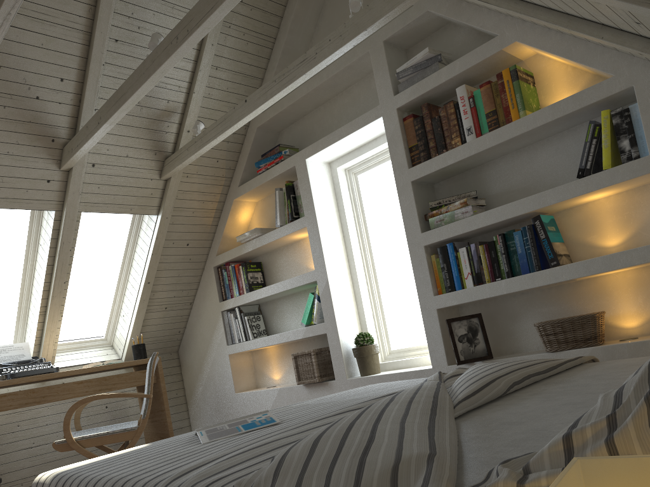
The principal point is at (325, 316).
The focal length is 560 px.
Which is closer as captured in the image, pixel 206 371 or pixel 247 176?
pixel 247 176

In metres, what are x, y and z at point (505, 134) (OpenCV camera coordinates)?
(0.79, -0.79, 2.43)

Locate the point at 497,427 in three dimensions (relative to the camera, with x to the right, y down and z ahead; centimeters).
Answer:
(31, 20, 100)

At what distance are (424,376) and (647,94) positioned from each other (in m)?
1.53

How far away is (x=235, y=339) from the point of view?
13.1 ft

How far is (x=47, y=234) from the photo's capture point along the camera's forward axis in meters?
3.29

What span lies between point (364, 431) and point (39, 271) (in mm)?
3185

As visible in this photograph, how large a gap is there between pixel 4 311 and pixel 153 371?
152 centimetres

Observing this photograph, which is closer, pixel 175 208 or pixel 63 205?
pixel 63 205

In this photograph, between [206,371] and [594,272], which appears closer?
[594,272]

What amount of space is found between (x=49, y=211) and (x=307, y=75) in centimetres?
175

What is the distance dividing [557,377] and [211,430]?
967 millimetres

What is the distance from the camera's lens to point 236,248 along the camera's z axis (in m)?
3.87

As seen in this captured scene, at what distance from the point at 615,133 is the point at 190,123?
2.30 m

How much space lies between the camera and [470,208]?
103 inches

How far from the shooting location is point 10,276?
3526 mm

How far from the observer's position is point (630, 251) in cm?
212

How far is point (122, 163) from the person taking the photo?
10.7 ft

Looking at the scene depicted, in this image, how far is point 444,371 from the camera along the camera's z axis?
2.76 m

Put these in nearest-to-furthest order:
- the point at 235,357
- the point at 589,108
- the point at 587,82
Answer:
the point at 589,108, the point at 587,82, the point at 235,357

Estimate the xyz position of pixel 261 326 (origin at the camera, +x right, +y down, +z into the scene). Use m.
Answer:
(-0.45, 0.07, 3.97)

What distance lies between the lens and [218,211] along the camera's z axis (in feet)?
12.9

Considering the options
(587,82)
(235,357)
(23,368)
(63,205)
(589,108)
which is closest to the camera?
(589,108)
